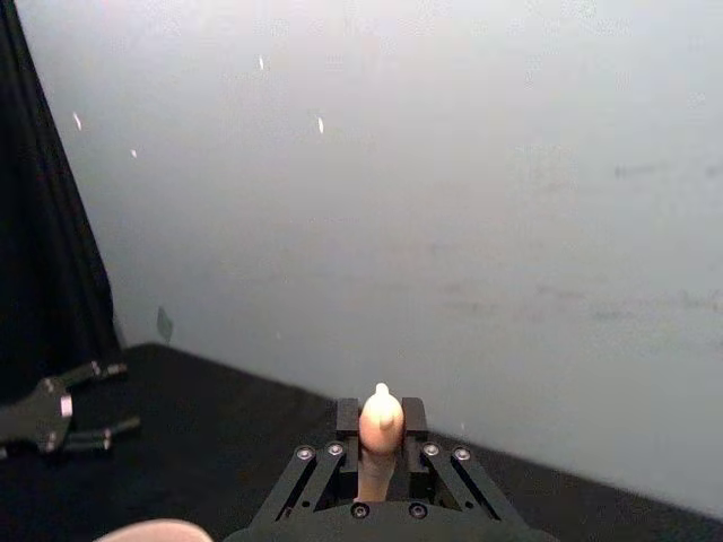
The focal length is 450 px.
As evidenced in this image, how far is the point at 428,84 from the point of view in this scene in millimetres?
411

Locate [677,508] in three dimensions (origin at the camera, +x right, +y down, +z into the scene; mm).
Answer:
(266, 199, 370)

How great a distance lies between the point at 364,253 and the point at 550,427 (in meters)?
0.27

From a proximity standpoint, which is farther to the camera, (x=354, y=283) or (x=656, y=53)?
(x=354, y=283)

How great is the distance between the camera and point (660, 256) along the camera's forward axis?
0.34 metres

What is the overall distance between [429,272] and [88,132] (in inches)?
29.03

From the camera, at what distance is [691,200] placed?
0.32 meters

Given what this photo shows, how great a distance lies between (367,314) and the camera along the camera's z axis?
1.766 ft

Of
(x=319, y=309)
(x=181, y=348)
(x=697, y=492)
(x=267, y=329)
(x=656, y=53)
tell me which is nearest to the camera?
(x=656, y=53)

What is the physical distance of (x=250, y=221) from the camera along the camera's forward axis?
0.62 m

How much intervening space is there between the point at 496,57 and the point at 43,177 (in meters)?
0.91

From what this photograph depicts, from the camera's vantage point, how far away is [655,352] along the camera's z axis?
360 millimetres

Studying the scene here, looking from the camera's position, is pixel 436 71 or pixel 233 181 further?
pixel 233 181

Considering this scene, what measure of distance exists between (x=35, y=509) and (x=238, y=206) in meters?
0.42

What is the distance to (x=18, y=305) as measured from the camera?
2.935 ft

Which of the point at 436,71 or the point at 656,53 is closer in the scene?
the point at 656,53

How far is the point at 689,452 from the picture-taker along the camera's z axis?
0.37m

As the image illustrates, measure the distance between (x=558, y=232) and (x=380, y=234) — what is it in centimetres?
18.6

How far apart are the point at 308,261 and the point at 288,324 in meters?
0.11

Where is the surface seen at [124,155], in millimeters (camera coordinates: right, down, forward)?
(-412, -205, 777)

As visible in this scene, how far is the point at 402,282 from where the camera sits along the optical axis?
1.619 feet

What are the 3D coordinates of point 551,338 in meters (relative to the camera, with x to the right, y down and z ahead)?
(0.178, 0.062, 0.409)

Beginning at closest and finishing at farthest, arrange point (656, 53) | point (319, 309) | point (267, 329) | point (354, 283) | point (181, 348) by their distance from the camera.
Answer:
1. point (656, 53)
2. point (354, 283)
3. point (319, 309)
4. point (267, 329)
5. point (181, 348)
